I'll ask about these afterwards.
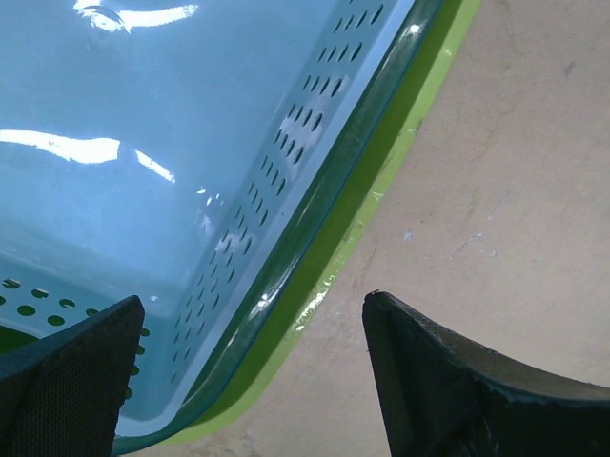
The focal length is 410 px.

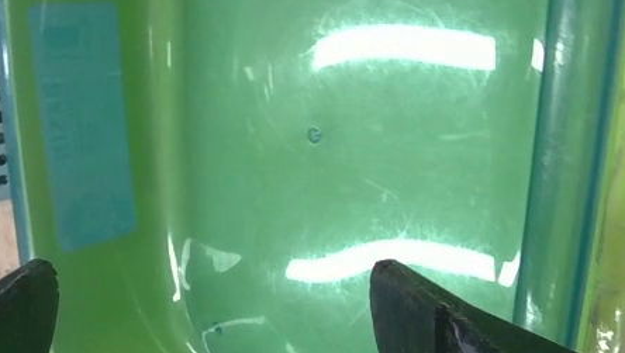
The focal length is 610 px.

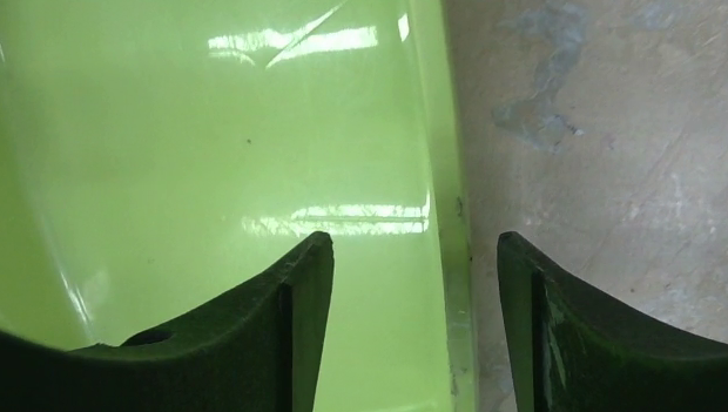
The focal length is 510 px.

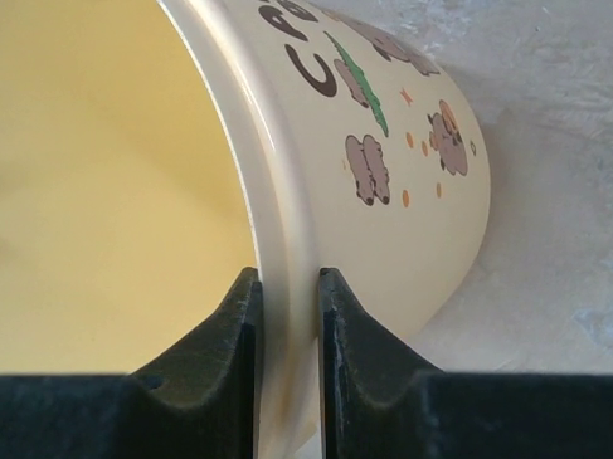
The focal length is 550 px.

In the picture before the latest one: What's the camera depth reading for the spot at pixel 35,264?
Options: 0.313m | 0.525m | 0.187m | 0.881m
0.313m
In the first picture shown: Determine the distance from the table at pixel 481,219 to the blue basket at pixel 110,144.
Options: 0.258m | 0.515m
0.258m
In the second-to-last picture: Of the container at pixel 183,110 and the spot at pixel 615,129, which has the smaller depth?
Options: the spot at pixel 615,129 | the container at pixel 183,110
the spot at pixel 615,129
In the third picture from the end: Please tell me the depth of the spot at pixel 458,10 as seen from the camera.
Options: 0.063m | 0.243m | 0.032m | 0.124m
0.243m
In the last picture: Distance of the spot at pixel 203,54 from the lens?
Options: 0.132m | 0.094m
0.132m
